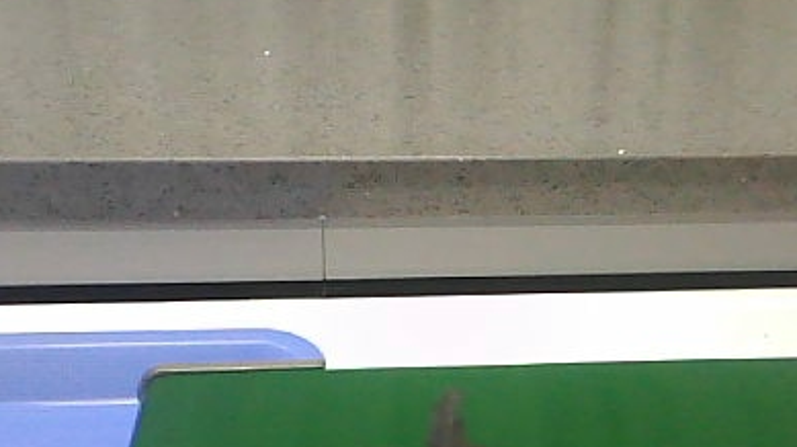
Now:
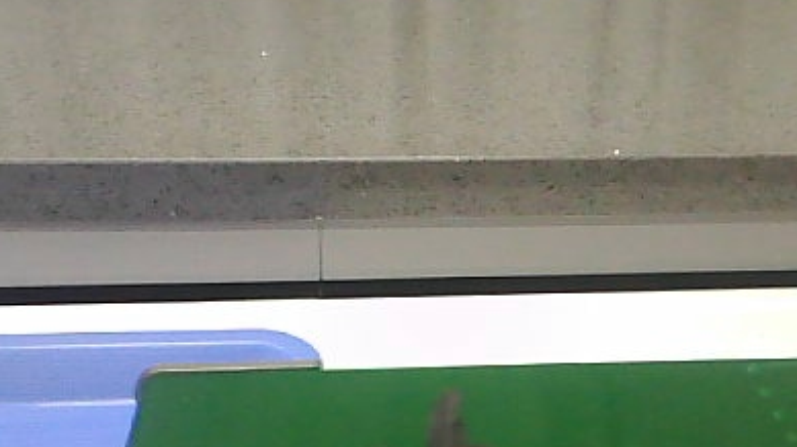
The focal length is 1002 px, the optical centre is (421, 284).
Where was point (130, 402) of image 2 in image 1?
[133, 402]
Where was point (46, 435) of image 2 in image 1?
[48, 435]
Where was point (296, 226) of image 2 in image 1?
[298, 226]
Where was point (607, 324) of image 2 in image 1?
[611, 325]
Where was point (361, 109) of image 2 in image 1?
[364, 109]
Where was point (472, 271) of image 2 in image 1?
[475, 271]
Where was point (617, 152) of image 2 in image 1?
[621, 152]
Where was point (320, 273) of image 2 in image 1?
[323, 273]
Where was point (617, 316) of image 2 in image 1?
[621, 316]
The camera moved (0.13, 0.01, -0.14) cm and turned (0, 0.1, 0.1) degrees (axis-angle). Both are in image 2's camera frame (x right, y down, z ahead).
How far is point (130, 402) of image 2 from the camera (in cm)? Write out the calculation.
In image 1: (133, 402)
Lens distortion: small
With the camera's turn undone = (133, 402) rotated by (0, -0.1, -0.1) degrees = (131, 403)
Shift in x = 131 - 130 = 1 px, too small to triangulate
Depth ~ 52.4 cm
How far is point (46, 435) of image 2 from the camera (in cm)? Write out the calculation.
In image 1: (48, 435)
Lens distortion: small
With the camera's turn undone = (48, 435) rotated by (0, -0.1, -0.1) degrees = (46, 436)
Shift in y = 436 - 435 = 1 px, too small to triangulate
Depth ~ 50.0 cm
